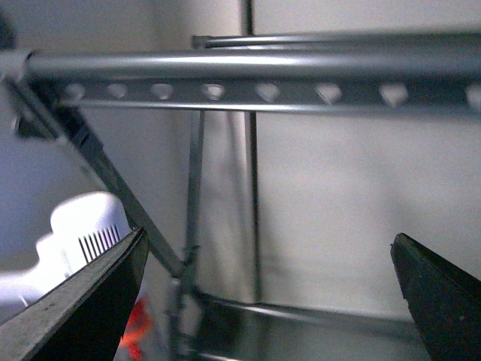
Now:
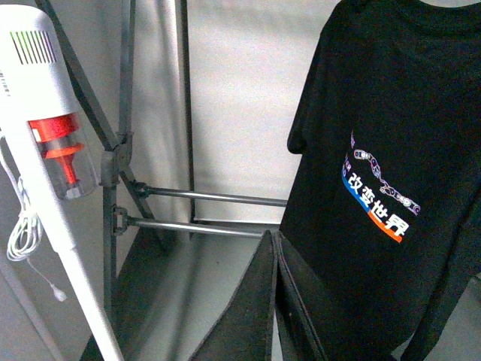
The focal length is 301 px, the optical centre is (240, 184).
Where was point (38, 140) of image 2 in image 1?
hidden
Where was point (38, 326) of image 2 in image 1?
out of view
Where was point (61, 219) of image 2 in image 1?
out of view
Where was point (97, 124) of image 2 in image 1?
[163, 258]
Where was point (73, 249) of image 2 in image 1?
out of view
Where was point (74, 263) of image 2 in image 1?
out of view
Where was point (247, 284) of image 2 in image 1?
on the gripper
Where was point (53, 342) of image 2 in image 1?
out of view
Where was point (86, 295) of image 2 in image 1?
out of view
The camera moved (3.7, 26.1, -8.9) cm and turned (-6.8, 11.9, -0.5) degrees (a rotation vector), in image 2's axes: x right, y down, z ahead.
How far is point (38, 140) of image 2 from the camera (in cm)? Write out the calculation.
Same point in image 1: hidden, so can't triangulate
Estimated depth ≈ 51.4 cm
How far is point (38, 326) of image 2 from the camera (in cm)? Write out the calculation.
Same point in image 1: out of view, so can't triangulate
Estimated depth ≈ 81.0 cm
